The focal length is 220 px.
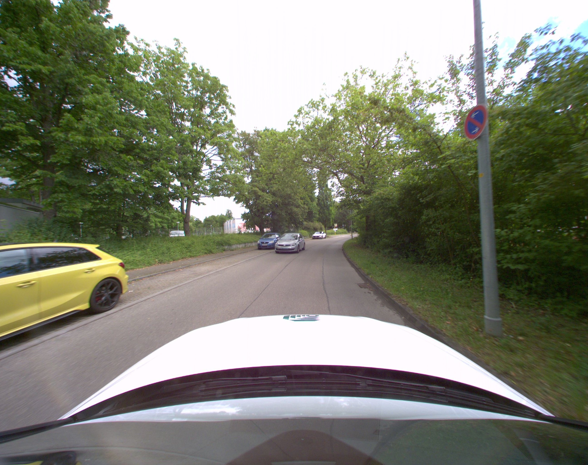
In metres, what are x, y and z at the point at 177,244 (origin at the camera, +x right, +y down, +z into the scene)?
(-7.51, 0.84, 13.72)

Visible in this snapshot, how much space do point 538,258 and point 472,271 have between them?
2729 millimetres

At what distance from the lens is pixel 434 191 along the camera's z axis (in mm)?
6485

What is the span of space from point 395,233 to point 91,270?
10.1 metres

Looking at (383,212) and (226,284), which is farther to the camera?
(383,212)

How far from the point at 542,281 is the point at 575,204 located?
1475mm

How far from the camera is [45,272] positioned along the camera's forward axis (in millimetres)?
3385

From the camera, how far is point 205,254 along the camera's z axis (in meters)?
15.3

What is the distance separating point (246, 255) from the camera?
48.6 ft

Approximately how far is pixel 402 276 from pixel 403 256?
4017mm

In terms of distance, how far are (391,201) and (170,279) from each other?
9116mm

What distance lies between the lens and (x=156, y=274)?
27.2 ft

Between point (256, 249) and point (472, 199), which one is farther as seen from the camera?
point (256, 249)

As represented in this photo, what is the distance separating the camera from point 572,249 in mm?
3338

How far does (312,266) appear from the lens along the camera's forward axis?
996cm

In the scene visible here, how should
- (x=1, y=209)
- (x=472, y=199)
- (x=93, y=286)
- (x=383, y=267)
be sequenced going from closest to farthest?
(x=93, y=286), (x=472, y=199), (x=383, y=267), (x=1, y=209)

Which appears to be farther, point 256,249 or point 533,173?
point 256,249

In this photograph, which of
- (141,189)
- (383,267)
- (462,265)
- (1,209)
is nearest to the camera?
(462,265)

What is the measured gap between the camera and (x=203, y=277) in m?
7.65

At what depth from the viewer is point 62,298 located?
141 inches

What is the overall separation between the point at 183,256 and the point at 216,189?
10204 mm

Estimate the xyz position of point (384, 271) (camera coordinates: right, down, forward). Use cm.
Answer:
(274, 127, 698)

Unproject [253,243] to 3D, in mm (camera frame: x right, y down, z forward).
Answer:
(-4702, 1321, 23013)
